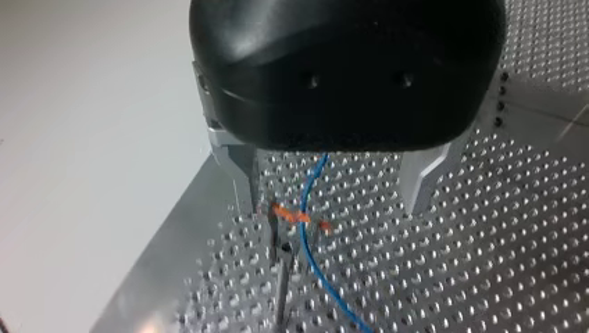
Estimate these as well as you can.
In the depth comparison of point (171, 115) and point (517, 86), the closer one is point (171, 115).
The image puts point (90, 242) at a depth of 374 mm.
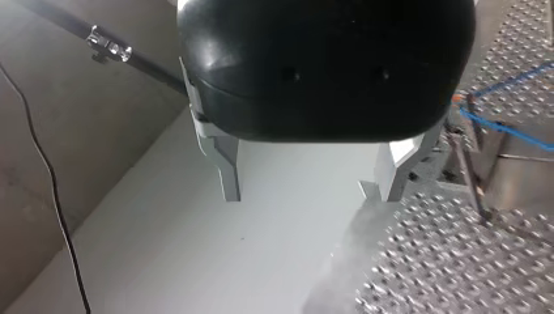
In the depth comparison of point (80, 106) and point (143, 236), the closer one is point (143, 236).
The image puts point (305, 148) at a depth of 1807 mm.
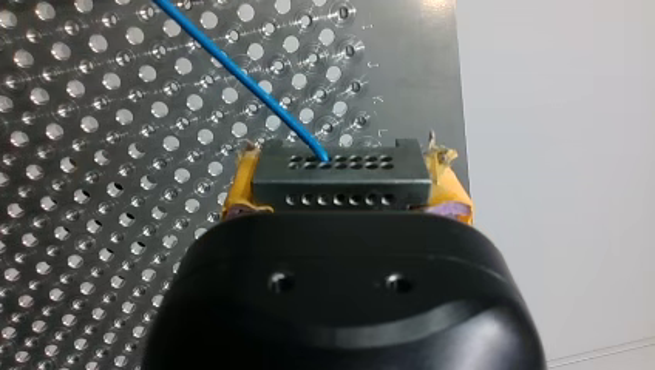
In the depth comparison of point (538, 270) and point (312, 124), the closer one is point (312, 124).
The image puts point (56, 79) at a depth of 252 mm.
